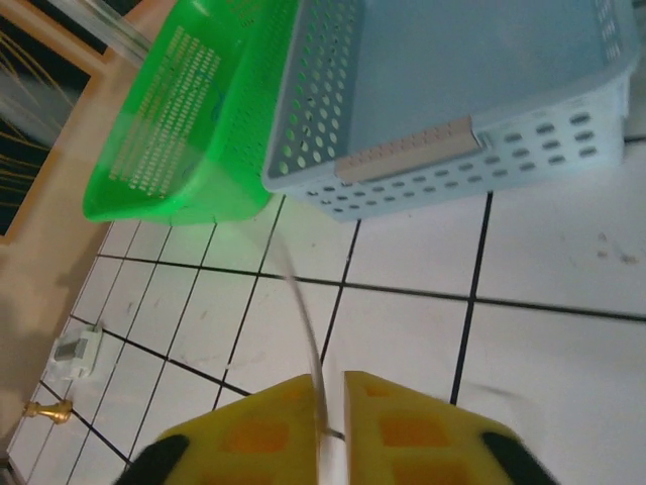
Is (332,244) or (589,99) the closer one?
(589,99)

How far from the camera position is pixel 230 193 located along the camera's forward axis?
0.356 m

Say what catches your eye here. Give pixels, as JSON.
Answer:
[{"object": "thin pale wire", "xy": [303, 313]}]

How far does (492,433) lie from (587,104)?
0.550 feet

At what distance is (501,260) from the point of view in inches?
9.34

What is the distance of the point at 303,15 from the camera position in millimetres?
337

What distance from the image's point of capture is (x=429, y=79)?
1.072 ft

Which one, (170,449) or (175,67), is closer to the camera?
(170,449)

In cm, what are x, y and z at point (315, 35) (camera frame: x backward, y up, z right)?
(-34.5, 18.3, -0.6)

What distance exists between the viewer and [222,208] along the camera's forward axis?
372 mm

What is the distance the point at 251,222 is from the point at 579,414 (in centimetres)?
31.2

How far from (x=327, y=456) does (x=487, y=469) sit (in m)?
0.228

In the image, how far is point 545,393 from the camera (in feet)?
0.647

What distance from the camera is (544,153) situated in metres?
0.211

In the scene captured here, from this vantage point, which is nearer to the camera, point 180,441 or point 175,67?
point 180,441

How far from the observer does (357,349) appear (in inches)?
10.80

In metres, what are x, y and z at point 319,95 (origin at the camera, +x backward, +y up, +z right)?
(-0.336, 0.127, -0.003)

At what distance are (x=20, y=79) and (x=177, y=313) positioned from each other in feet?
1.638
